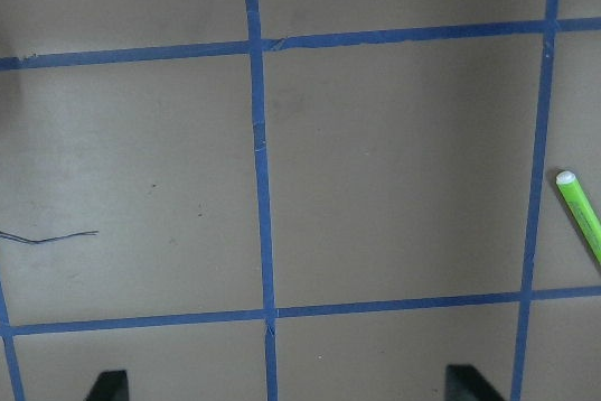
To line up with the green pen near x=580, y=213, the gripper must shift right.
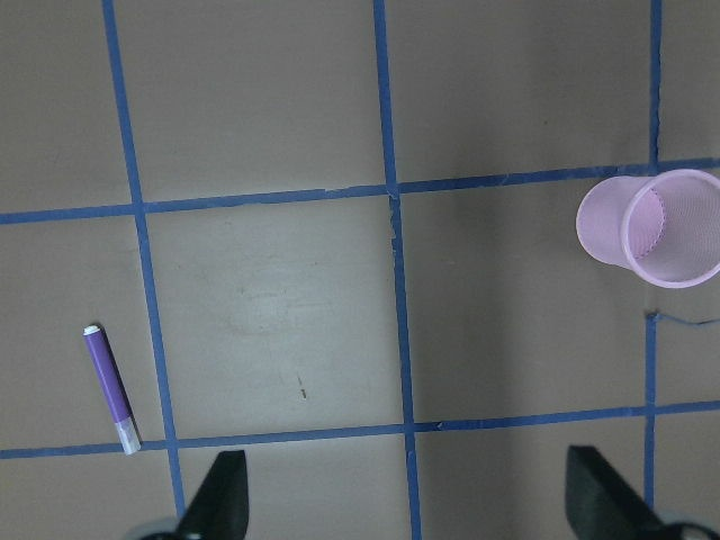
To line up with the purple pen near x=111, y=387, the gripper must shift left.
